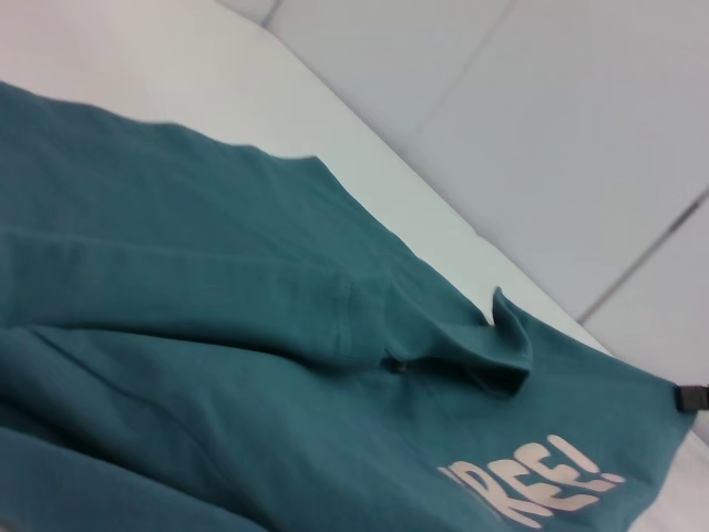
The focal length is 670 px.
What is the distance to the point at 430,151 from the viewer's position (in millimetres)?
1046

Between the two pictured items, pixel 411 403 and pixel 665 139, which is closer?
pixel 411 403

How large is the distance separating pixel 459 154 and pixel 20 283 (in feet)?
2.66

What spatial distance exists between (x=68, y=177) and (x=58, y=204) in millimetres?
32

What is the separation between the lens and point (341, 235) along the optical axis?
0.56 m

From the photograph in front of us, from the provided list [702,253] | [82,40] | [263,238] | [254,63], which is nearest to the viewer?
[263,238]

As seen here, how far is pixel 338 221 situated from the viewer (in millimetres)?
585

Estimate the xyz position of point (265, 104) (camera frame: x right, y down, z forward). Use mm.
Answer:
(-96, -195, 791)

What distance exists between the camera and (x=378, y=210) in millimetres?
730

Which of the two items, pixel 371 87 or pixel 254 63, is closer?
pixel 254 63

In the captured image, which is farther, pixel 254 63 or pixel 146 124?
pixel 254 63

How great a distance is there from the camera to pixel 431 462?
14.47 inches

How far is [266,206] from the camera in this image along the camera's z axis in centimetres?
50.7

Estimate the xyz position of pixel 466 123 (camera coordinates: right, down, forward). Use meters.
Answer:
(0.179, -0.221, 1.012)

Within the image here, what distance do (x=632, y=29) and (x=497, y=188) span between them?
0.26 metres

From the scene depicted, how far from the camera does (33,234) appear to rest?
31.0 cm

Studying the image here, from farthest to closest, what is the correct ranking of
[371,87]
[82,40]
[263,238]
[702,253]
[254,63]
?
1. [371,87]
2. [254,63]
3. [702,253]
4. [82,40]
5. [263,238]

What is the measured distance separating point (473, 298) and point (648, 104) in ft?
1.28

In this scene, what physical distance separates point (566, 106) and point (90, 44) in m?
0.62

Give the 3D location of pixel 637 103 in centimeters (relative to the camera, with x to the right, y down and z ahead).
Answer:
(37.0, -21.4, 86.9)

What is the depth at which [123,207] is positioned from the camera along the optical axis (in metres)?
0.39

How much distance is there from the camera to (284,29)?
1.22 m

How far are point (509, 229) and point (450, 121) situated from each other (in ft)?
0.65
